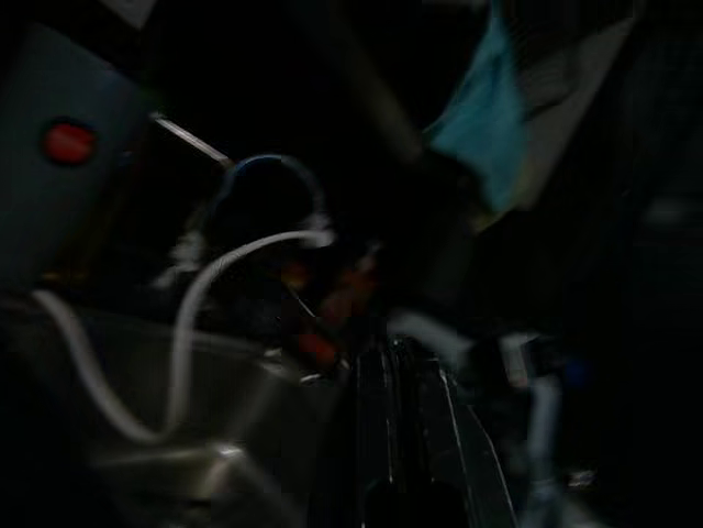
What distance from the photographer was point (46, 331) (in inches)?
19.03

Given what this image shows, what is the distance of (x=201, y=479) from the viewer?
2.274ft

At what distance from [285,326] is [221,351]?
0.575 ft

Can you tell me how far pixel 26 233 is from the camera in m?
0.42

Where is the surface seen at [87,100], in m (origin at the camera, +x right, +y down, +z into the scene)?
(-0.246, -0.148, 0.406)

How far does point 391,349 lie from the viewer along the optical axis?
98 mm

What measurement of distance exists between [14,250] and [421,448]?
0.48 meters

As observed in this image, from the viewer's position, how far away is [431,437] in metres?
0.07

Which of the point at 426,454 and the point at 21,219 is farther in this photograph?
the point at 21,219

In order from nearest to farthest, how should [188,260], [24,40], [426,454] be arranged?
[426,454] → [24,40] → [188,260]

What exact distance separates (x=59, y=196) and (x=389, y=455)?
1.529 ft

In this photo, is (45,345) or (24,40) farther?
(45,345)

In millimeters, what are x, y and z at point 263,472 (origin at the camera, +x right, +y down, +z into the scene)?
(-155, 342, 734)

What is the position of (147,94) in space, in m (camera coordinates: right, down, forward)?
(-0.211, -0.170, 0.451)

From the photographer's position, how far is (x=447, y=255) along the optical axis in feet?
2.83

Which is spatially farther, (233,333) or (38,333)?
(233,333)

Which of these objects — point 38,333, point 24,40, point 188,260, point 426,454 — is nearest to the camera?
point 426,454

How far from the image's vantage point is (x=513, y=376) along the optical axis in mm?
257

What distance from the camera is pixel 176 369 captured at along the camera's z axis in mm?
465

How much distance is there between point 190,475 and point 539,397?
0.61 meters

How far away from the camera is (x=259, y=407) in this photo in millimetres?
768

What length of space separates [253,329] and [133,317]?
260mm

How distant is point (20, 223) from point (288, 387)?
480 mm
